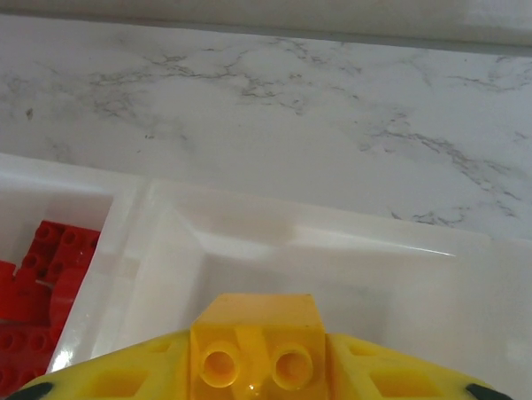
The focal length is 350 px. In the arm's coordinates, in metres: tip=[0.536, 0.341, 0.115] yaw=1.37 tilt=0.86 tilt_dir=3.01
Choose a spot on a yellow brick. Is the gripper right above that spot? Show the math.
Yellow brick: at (257, 356)
Going straight down, the gripper lands at: (260, 350)
Error right in the image ≈ 0.000 m
Error up in the image ≈ -0.002 m
Image right, in the arm's axes = (cos(yaw), sin(yaw)) = (cos(1.37), sin(1.37)) = (0.199, 0.980)
Image up, in the arm's axes = (-sin(yaw), cos(yaw)) = (-0.980, 0.199)
Move = error right × image right + error up × image up = 0.000 × (0.199, 0.980) + (-0.002) × (-0.980, 0.199) = (0.002, 0.000) m
Target = tip + move = (0.536, 0.341) + (0.002, 0.000) = (0.538, 0.341) m
Distance to move = √(0.002² + 0.000²) = 0.002 m
Lined up (within 0.02 m)? 0.002 < 0.02, so yes
